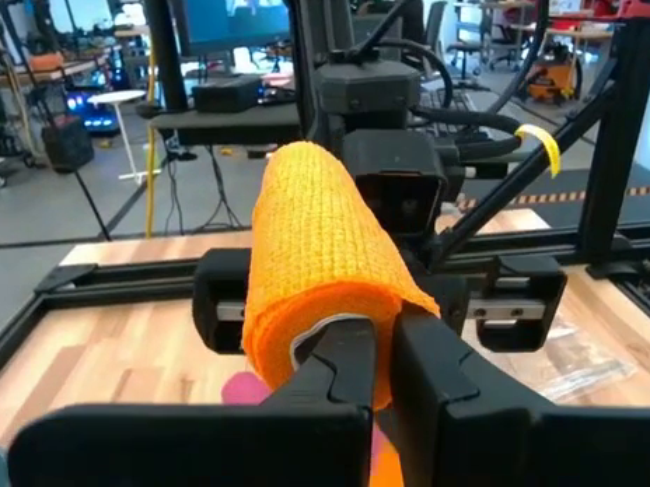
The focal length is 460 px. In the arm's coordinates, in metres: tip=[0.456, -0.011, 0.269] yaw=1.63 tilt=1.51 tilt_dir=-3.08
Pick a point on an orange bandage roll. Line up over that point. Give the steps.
Orange bandage roll: at (328, 270)
Spot straight below the gripper: (379, 318)
Error right in the picture ≈ -0.011 m
Error up in the picture ≈ -0.008 m, ignoring height (the point only appears above the landing spot because of the viewpoint)
Picture right, in the arm's axes = (cos(yaw), sin(yaw)) = (cos(1.63), sin(1.63)) = (-0.059, 0.998)
Picture up, in the arm's axes = (-sin(yaw), cos(yaw)) = (-0.998, -0.059)
Move = error right × picture right + error up × picture up = -0.011 × (-0.059, 0.998) + (-0.008) × (-0.998, -0.059) = (0.009, -0.011) m
New position = tip + move = (0.456, -0.011) + (0.009, -0.011) = (0.465, -0.022) m
Length of the move = √(0.009² + (-0.011)²) = 0.014 m
Lined up before the move (within 0.02 m)? 0.014 < 0.02, so yes
